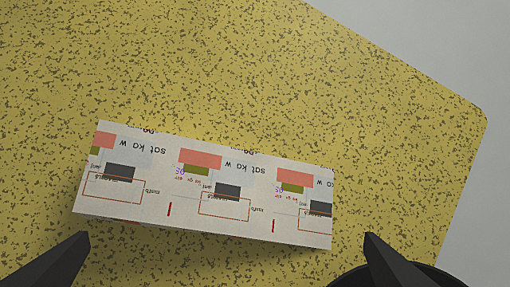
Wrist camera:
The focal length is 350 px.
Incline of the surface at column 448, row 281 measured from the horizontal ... 68°
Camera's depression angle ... 68°
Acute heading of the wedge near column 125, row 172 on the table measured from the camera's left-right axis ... 6°
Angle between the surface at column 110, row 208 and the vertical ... 81°
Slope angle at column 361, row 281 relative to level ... 60°
